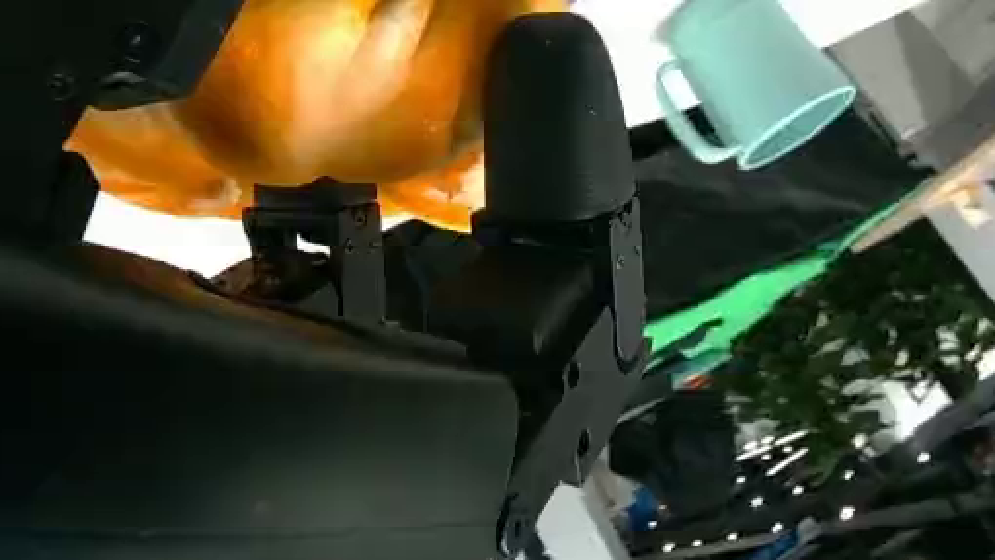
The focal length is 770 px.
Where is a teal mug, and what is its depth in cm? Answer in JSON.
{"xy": [767, 86], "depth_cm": 42.1}
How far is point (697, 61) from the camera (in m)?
0.447
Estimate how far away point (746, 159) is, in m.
0.440
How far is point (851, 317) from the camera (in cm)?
392.7
